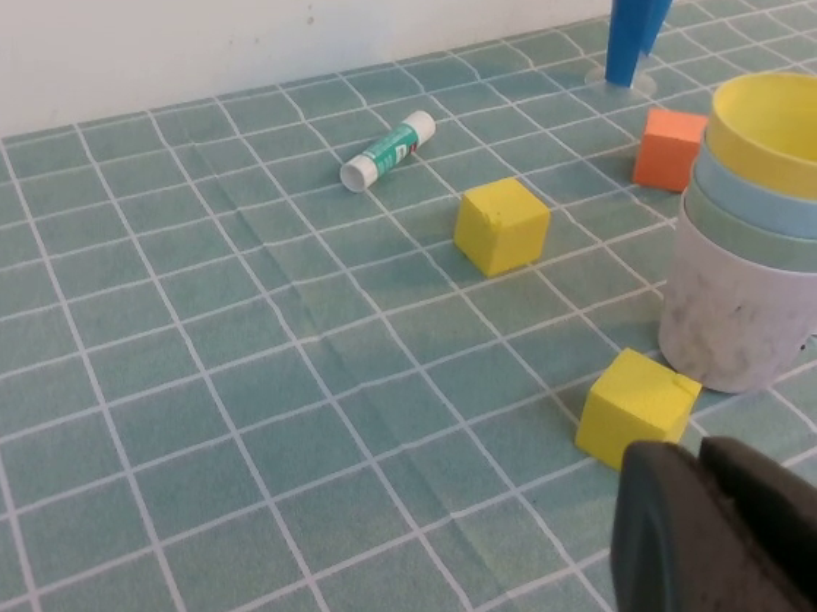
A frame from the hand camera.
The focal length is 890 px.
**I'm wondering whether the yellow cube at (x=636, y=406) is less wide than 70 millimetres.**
Yes

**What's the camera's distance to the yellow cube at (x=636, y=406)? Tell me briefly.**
The yellow cube at (x=636, y=406) sits 36.5 centimetres from the camera.

